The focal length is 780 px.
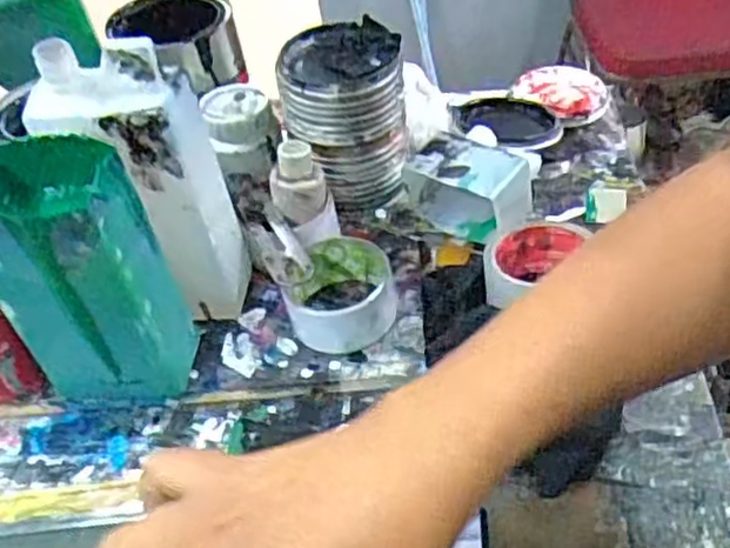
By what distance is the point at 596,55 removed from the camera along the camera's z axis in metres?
1.966

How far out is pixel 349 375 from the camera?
576 mm

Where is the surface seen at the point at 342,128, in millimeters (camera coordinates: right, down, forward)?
(-17, -120, 651)

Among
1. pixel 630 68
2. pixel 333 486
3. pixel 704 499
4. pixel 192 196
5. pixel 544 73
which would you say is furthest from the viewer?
pixel 630 68

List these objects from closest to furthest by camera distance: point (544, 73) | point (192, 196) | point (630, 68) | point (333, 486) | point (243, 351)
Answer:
point (333, 486) → point (192, 196) → point (243, 351) → point (544, 73) → point (630, 68)

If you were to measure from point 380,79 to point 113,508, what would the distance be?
14.72 inches

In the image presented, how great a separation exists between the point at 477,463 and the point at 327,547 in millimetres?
60

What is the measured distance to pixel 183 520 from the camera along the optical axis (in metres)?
0.294

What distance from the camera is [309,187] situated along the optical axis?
24.78 inches

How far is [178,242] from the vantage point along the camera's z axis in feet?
1.870

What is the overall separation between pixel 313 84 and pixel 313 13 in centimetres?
179.2

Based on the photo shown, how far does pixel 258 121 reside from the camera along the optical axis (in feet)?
2.208

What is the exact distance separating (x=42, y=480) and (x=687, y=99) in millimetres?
1790

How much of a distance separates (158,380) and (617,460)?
0.323 m

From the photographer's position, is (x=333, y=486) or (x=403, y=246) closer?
(x=333, y=486)

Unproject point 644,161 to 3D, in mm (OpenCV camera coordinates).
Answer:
(752, -302, 2027)

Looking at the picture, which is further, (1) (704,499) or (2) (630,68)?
(2) (630,68)

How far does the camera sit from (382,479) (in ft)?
0.886

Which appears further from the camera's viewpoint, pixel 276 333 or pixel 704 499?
pixel 276 333

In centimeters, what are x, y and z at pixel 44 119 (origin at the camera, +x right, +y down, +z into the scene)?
(-20.0, -9.7, 51.8)

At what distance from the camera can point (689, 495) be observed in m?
0.483

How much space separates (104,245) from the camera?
47.9 cm

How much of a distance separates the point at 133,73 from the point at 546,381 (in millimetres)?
350
